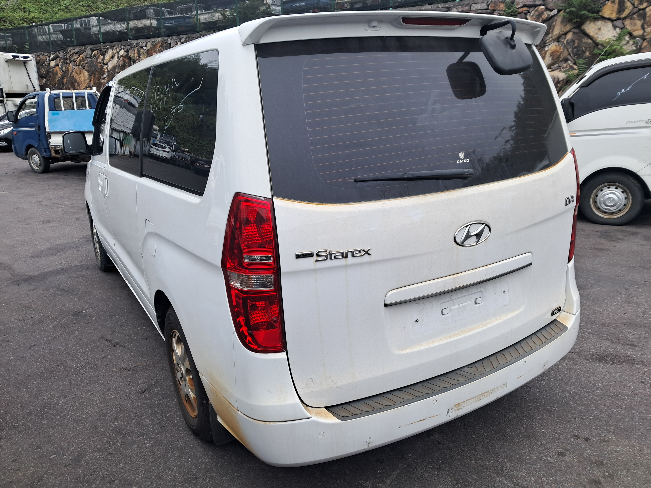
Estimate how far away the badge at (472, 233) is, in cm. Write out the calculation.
Edges: (454, 239), (490, 228)
Real size ≈ 14.0 cm
Apparent size = √((490 - 454)² + (239 - 228)²) = 38 px
Focal length ≈ 510 px
Depth = focal length × real size / apparent size = 510 × 14.0 / 38 = 187.9 cm
